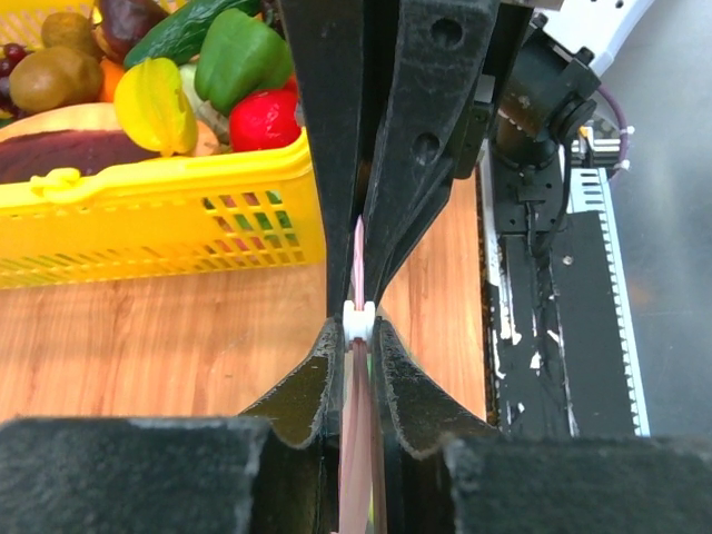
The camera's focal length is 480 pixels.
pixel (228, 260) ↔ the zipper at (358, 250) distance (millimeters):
318
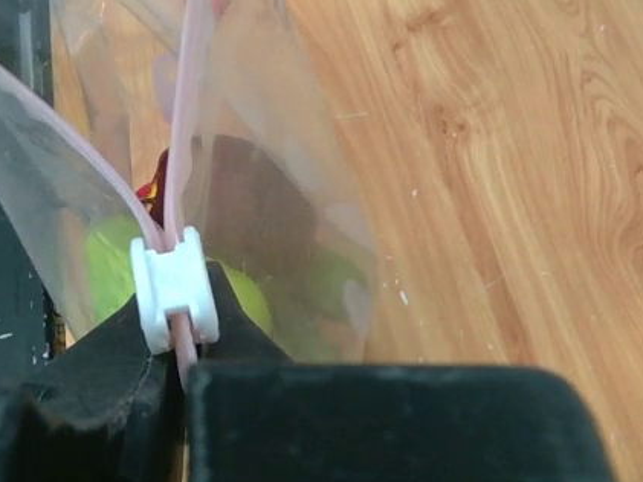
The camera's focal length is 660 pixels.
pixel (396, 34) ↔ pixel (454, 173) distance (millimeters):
118
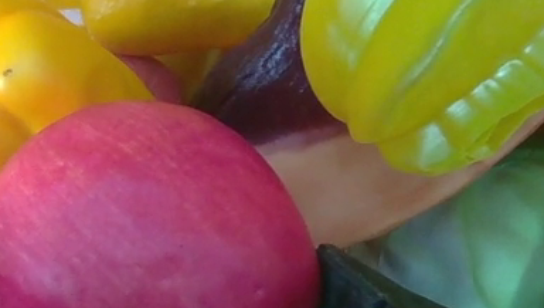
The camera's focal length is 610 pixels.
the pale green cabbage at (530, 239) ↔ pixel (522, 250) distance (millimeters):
4
